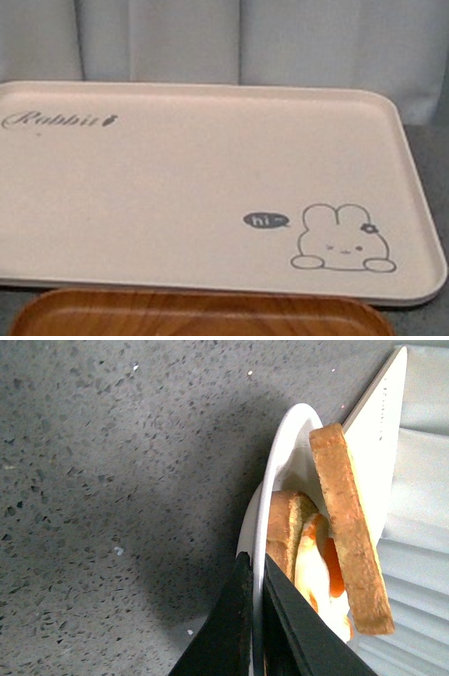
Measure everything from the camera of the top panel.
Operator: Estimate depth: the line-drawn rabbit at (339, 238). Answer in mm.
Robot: 485 mm
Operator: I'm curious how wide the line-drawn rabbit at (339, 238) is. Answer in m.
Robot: 0.058 m
